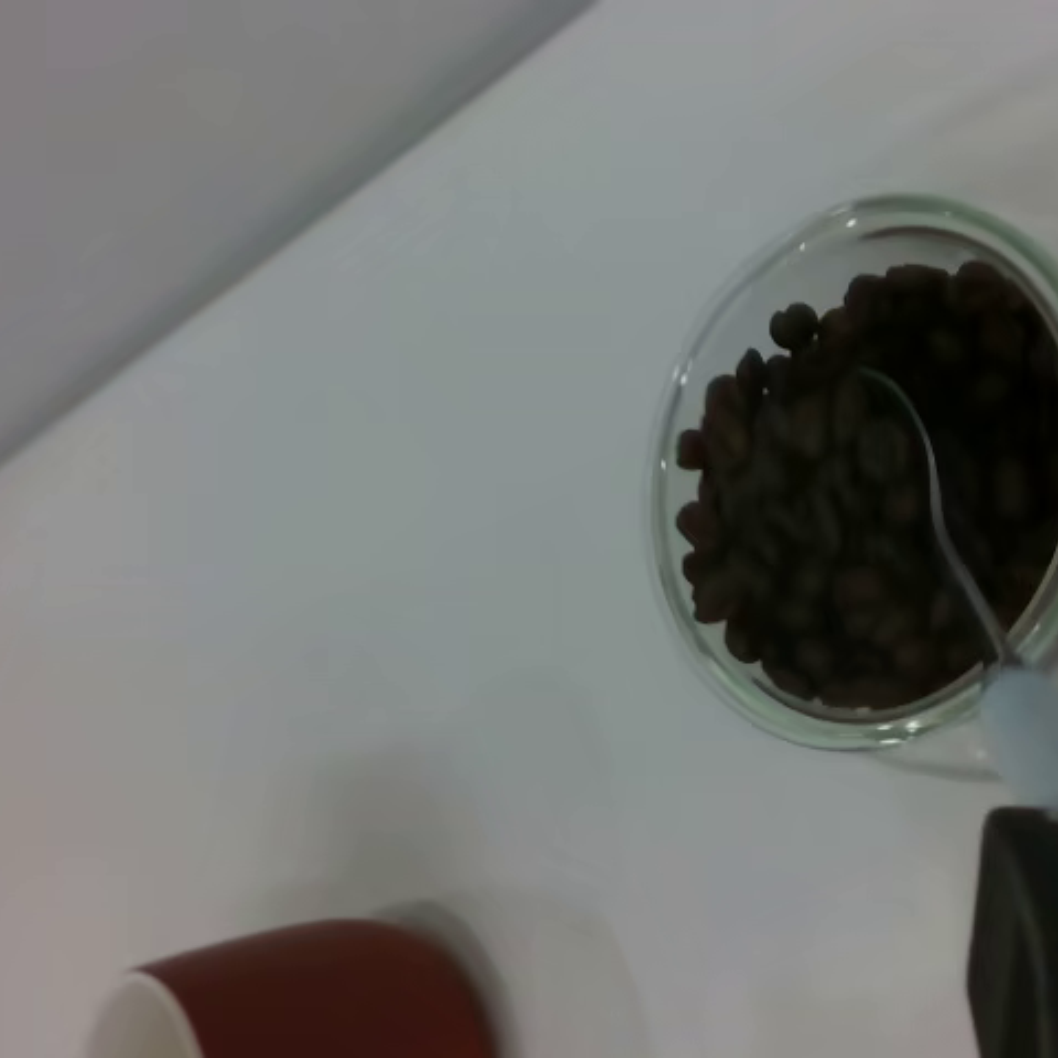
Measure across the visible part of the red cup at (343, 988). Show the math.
Real size: about 9.3 cm
Edges: (117, 988), (472, 988)
Size in the image = 472 - 117 = 355 px
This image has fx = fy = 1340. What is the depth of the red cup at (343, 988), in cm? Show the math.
Distance from the camera = focal length * real size / size in the image = 1340 * 9.3 / 355 = 35.1 cm
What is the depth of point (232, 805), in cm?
47.7
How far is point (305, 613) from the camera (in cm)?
45.8
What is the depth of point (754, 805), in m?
0.318
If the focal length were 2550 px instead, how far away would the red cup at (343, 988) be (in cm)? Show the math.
Distance from the camera = focal length * real size / size in the image = 2550 * 9.3 / 355 = 66.8 cm
